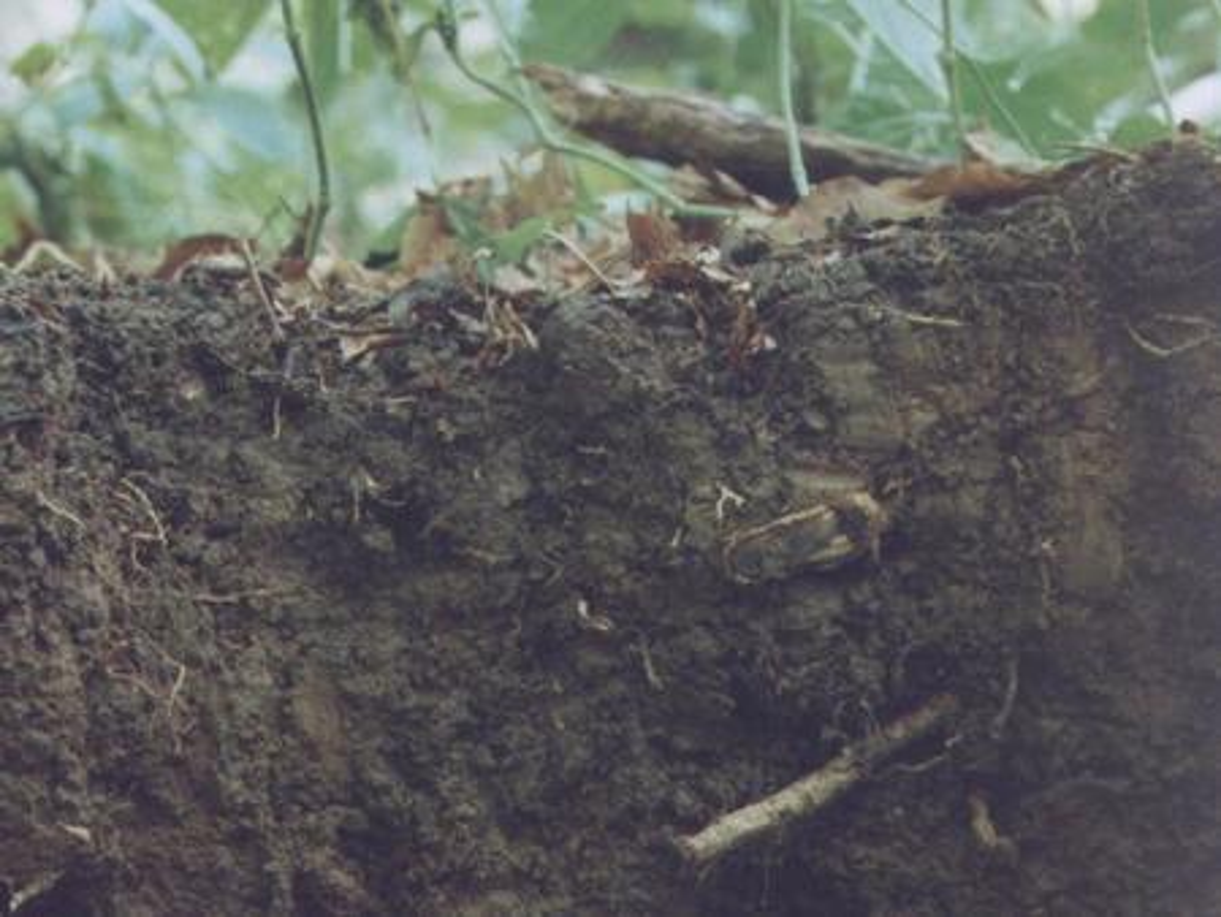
Input: What does the exposed root seen at column 815, row 785 measure across?
Output: Close to 9 millimeters.
Input: 40 millimeters: is the thick woody branch seen at column 709, row 137 wider than that?
Output: No.
Input: I'm wondering how far the exposed root seen at column 815, row 785 is from the thick woody branch seen at column 709, row 137.
Output: Estimated: 240 millimeters.
Input: Looking at this photo, what's the depth of the thick woody branch seen at column 709, row 137?
Output: Maybe 687 millimeters.
